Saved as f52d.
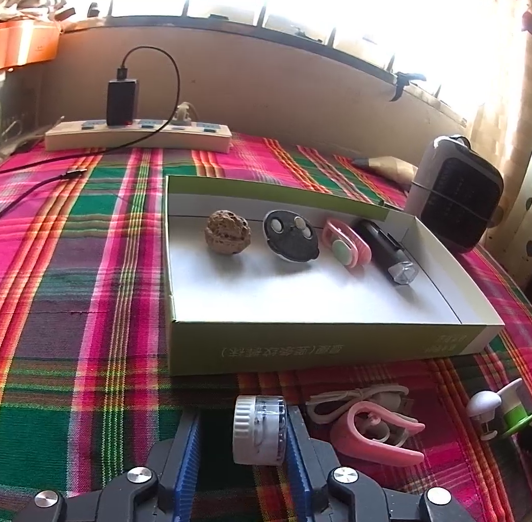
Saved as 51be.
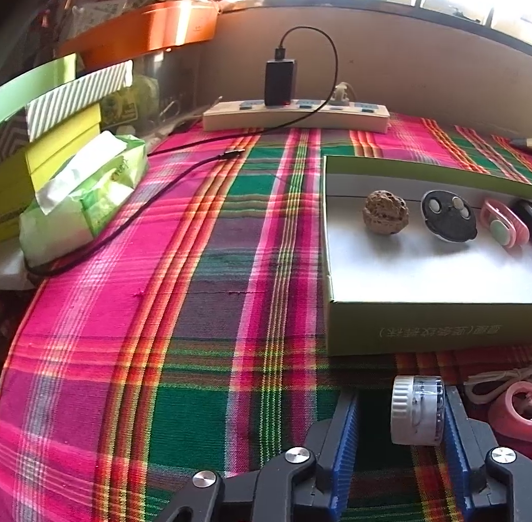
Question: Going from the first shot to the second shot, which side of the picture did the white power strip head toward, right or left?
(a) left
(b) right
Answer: (b) right

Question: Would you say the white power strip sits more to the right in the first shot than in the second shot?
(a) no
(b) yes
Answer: (a) no

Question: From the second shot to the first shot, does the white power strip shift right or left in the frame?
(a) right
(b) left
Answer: (b) left

